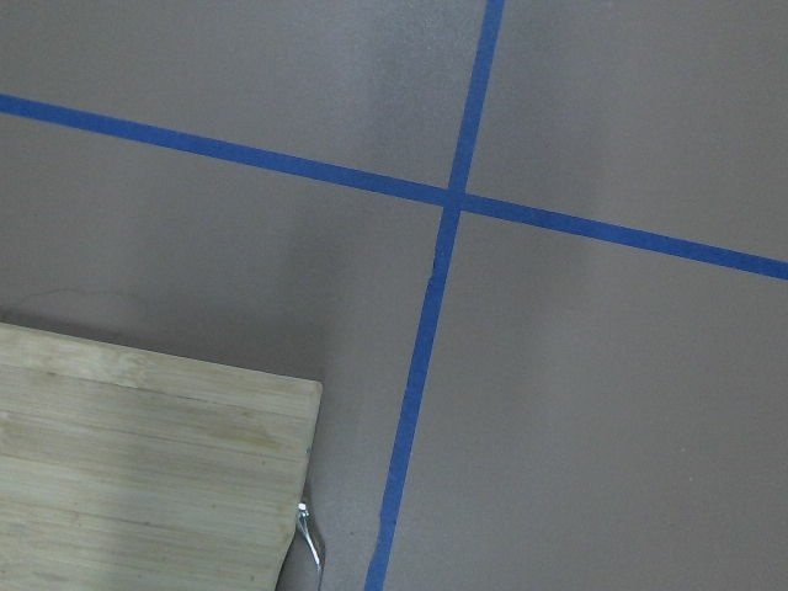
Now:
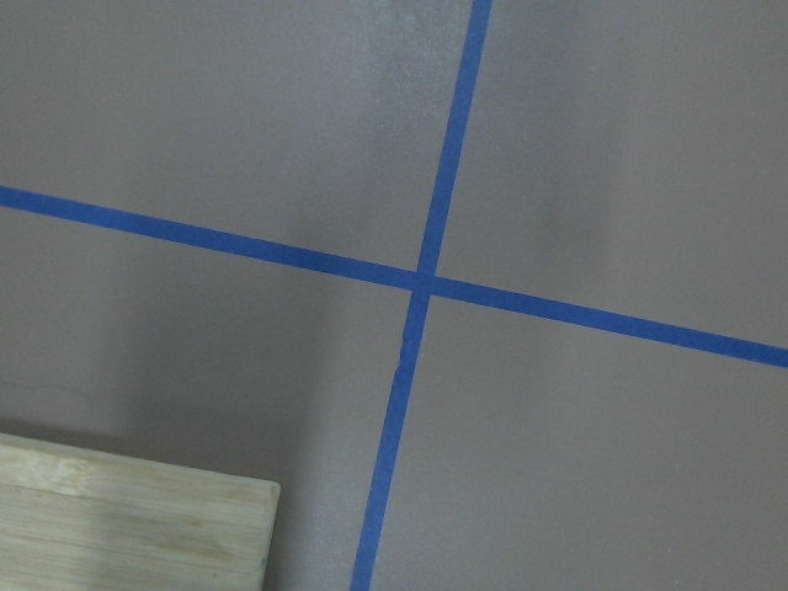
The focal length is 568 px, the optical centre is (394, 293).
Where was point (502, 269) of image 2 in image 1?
[527, 187]
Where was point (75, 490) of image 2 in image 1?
[134, 383]
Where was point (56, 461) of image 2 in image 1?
[116, 355]
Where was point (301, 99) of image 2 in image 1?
[340, 29]
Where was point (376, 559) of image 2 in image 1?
[411, 455]
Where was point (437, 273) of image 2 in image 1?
[467, 191]
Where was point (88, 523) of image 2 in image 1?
[146, 413]
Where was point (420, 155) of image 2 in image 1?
[450, 82]
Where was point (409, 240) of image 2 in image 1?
[440, 160]
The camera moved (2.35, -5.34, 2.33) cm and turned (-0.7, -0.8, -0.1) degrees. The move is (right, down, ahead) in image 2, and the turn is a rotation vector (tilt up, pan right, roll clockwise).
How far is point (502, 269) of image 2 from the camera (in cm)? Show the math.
In image 1: (527, 187)
Lens distortion: small
With the camera's turn undone = (527, 187) rotated by (0.7, 0.8, 0.1) degrees = (536, 180)
Parallax in y = 180 - 269 = -89 px
Pixels from centre = 180 - 293 = -113 px
Depth = (focal length * move down - pixels from centre * move ahead) / parallax = (568 * (-5.34) - (-113) * 2.33) / (-89) = (-3033.12 - (-263.29)) / (-89) = -2769.83 / (-89) = 31.1 cm
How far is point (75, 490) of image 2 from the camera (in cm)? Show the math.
In image 1: (134, 383)
Lens distortion: small
With the camera's turn undone = (134, 383) rotated by (0.7, 0.8, 0.1) degrees = (144, 375)
Parallax in y = 375 - 490 = -115 px
Pixels from centre = 375 - 293 = 82 px
Depth = (focal length * move down - pixels from centre * move ahead) / parallax = (568 * (-5.34) - 82 * 2.33) / (-115) = (-3033.12 - 191.06) / (-115) = -3224.18 / (-115) = 28.0 cm
